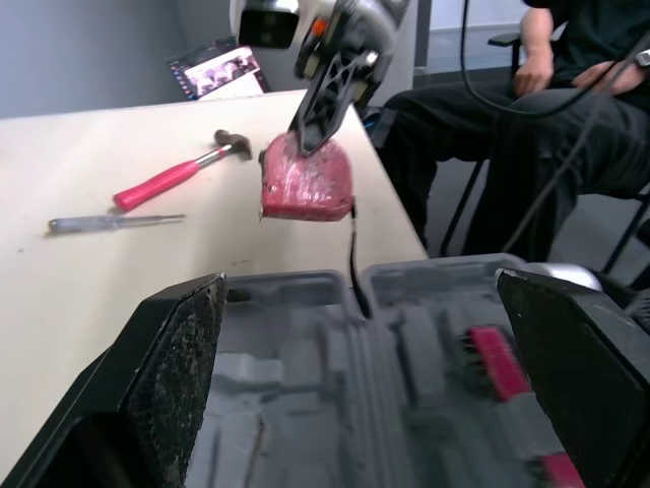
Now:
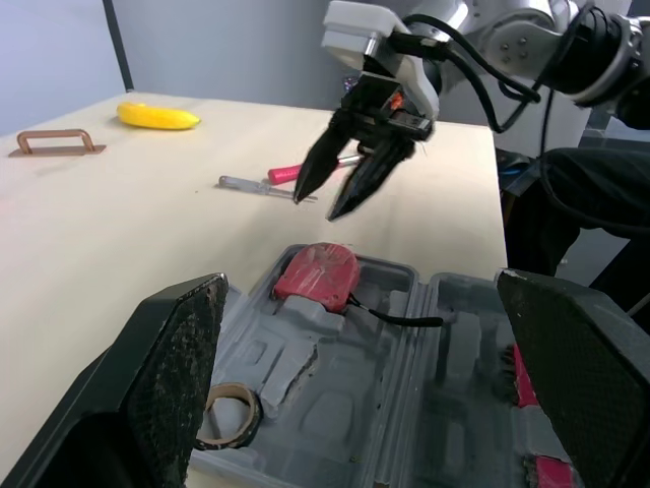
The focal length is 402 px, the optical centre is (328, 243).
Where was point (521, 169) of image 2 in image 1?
[375, 120]
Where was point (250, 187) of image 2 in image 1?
[95, 224]
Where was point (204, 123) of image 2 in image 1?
[6, 153]
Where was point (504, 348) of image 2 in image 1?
[462, 335]
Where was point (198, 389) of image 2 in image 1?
on the gripper
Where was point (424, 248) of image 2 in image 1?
[330, 240]
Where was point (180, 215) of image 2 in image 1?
[8, 290]
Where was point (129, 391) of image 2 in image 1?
on the gripper
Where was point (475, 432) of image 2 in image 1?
[473, 449]
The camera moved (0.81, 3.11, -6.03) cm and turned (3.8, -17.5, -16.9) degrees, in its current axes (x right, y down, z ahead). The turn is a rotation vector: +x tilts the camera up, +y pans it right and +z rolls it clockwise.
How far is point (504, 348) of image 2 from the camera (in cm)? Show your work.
Same point in image 1: (462, 335)
Lens distortion: small
Corrected for the turn = (462, 335) rotated by (-3.8, 17.5, 16.9) degrees = (576, 442)
Shift in y = 442 − 348 = 94 px
Pixels from centre = 442 − 243 = 199 px
Depth = (focal length × move down − pixels from centre × move ahead) / shift = (402 × 3.11 − 199 × (-6.03)) / 94 = (1250.22 − (-1199.97)) / 94 = 2450.19 / 94 = 26.1 cm
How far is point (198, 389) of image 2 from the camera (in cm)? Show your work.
Same point in image 1: it moves with the camera, so can't triangulate
Estimated depth ≈ 7.9 cm
